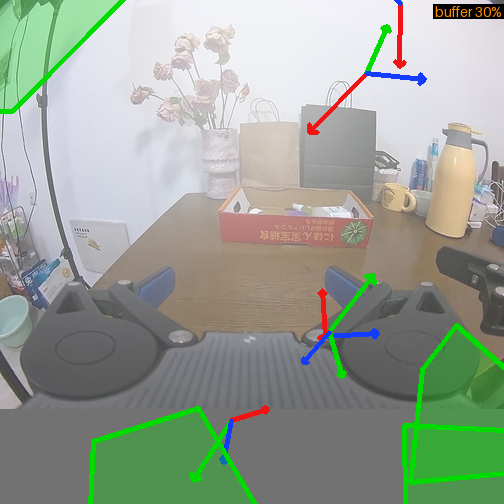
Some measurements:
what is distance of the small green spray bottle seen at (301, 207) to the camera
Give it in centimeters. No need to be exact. 65 cm.
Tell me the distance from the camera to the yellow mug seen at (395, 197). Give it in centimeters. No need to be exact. 67 cm.
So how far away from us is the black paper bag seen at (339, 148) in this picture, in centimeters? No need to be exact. 72 cm.
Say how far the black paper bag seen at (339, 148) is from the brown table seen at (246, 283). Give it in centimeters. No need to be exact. 56 cm.
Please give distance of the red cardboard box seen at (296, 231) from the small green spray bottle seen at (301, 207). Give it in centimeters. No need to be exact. 18 cm.
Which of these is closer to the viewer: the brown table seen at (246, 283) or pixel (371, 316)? Pixel (371, 316).
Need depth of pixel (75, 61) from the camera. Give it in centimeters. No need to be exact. 74 cm.
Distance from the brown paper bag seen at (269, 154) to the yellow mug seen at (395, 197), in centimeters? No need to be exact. 46 cm.
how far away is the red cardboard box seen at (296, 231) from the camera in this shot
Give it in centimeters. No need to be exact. 48 cm.
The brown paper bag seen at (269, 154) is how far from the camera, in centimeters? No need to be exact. 79 cm.
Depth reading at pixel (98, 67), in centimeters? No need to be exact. 76 cm.
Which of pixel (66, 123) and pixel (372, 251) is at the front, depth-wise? Pixel (372, 251).
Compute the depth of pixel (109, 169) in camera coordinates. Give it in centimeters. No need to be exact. 92 cm.
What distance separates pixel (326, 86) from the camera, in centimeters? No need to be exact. 75 cm.
